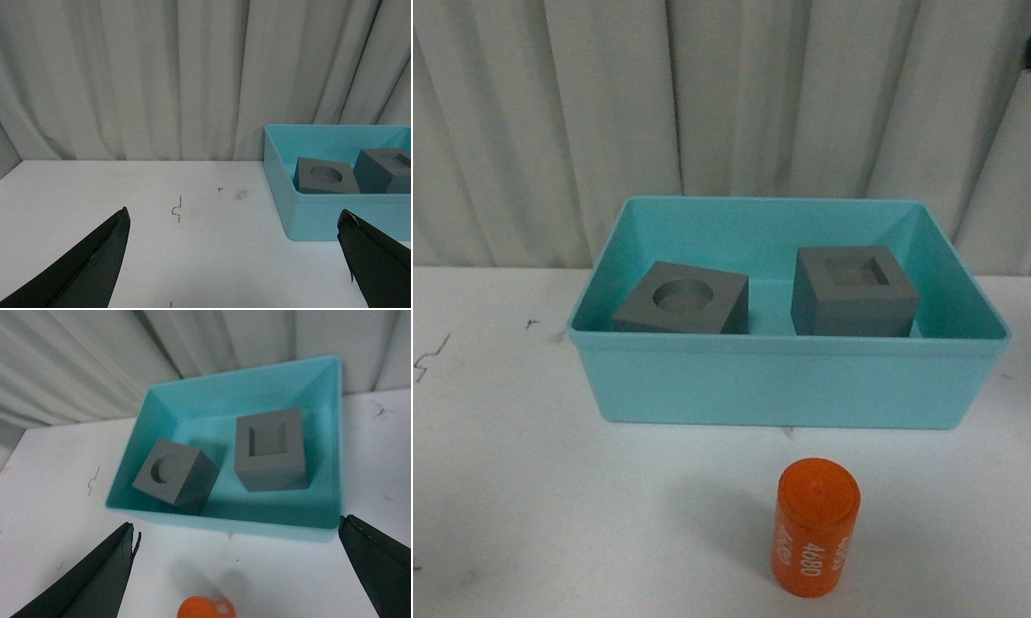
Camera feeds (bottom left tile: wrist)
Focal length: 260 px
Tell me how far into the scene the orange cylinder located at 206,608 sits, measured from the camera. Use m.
0.279
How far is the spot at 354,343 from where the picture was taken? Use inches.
12.8
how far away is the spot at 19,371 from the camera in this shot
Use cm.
50.6
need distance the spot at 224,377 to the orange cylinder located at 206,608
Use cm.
32.4
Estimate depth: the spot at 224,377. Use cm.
40.3
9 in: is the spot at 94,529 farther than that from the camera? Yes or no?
yes
